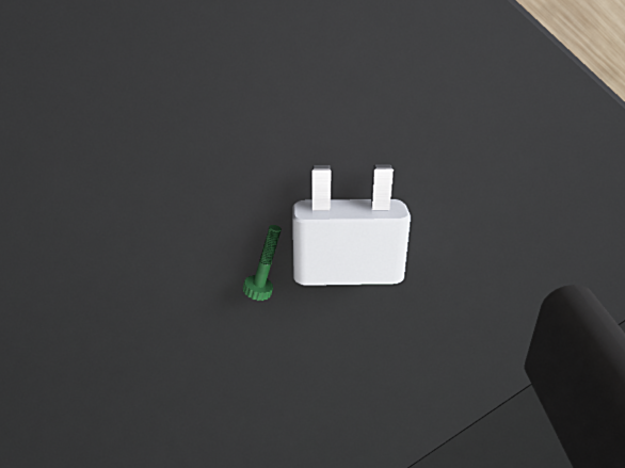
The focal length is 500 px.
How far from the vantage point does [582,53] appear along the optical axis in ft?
2.791

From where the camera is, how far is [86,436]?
0.257 metres

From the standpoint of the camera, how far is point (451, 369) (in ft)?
0.791

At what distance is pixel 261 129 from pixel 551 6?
0.821 meters

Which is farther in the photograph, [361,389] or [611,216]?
[361,389]

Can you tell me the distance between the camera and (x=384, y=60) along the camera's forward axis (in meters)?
0.170

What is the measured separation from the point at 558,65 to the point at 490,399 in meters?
0.161

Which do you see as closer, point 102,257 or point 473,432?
point 102,257

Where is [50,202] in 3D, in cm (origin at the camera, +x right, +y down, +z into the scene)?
(-10.0, -1.2, 19.2)

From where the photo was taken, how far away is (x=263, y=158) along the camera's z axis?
186 millimetres

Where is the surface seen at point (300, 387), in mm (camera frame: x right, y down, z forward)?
(-6, 74, 244)

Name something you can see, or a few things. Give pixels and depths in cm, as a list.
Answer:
- bolt (259, 280): 20.3 cm
- charger (350, 235): 18.2 cm

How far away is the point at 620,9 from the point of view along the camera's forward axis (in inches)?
32.17

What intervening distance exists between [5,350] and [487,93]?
0.754 ft

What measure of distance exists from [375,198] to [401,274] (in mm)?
32

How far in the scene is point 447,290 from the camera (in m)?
0.218

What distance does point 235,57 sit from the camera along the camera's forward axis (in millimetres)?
168

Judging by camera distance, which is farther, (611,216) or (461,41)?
(611,216)
